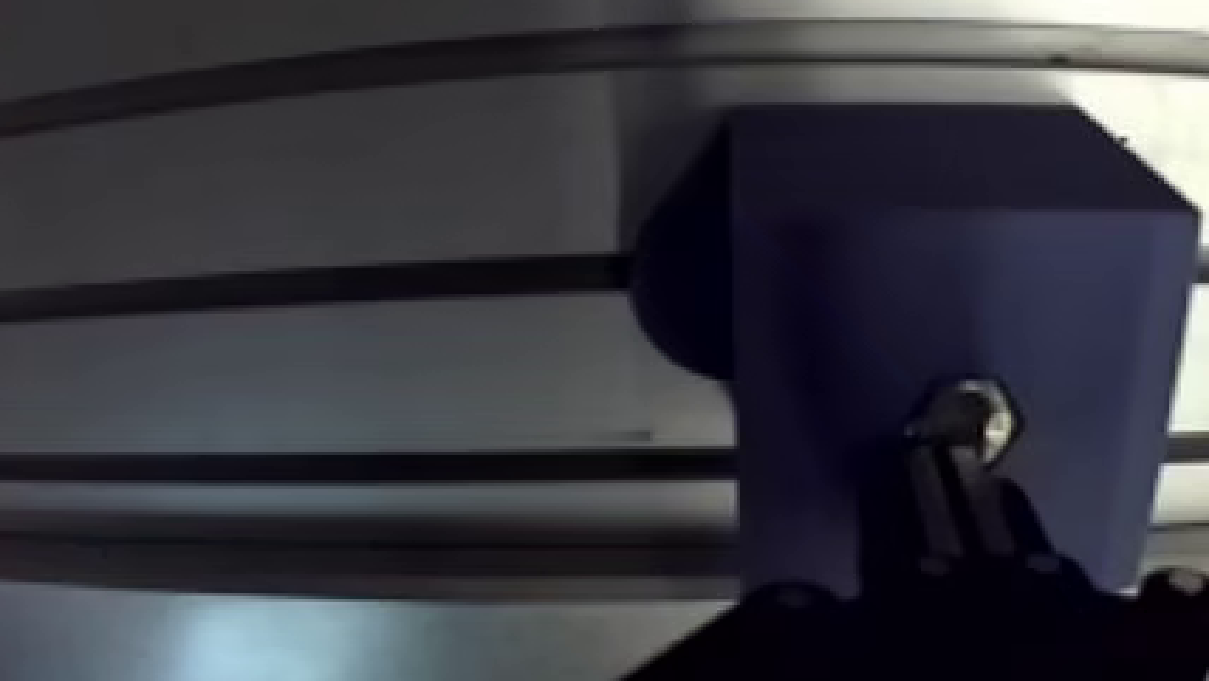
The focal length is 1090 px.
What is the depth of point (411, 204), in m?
0.228
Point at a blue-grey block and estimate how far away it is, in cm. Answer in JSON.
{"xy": [967, 244], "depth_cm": 16.1}
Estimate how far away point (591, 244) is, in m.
0.233
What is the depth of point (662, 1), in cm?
20.9
